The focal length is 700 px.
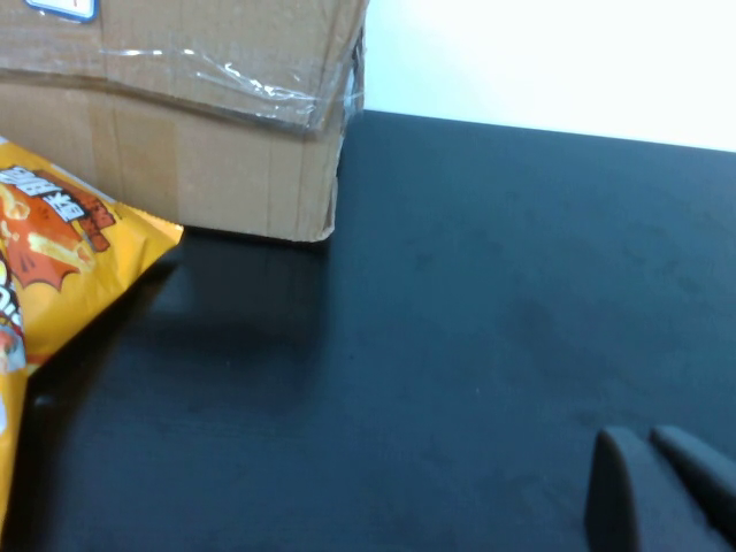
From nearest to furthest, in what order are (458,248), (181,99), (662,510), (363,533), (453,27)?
1. (662,510)
2. (363,533)
3. (181,99)
4. (458,248)
5. (453,27)

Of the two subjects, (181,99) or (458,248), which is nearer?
(181,99)

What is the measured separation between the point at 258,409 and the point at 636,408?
0.176 metres

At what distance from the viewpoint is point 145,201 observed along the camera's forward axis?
364 millimetres

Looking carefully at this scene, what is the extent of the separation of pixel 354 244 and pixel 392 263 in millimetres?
26

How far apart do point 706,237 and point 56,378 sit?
394 millimetres

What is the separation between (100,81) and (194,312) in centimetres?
11.3

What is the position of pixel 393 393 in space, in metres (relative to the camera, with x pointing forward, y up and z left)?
(0.314, -0.046, -0.013)

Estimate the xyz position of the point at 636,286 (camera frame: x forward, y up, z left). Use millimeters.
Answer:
(404, 2, -156)

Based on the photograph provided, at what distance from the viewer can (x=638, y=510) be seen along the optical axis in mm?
89

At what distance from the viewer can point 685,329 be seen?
0.381 m

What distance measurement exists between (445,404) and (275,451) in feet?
0.264

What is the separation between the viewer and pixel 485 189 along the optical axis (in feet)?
1.520

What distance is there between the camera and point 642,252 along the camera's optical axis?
43.2cm

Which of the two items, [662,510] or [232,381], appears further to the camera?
[232,381]

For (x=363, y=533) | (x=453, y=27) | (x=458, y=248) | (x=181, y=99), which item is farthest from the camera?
(x=453, y=27)

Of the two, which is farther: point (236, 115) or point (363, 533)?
point (236, 115)

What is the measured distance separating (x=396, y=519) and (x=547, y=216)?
0.248 metres

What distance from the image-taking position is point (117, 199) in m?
0.365

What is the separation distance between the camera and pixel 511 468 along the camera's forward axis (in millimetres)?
294

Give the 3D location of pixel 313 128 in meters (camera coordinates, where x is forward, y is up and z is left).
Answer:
(0.329, 0.077, 0.025)

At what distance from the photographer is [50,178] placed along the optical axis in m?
0.301

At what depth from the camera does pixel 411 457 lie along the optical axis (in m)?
0.290
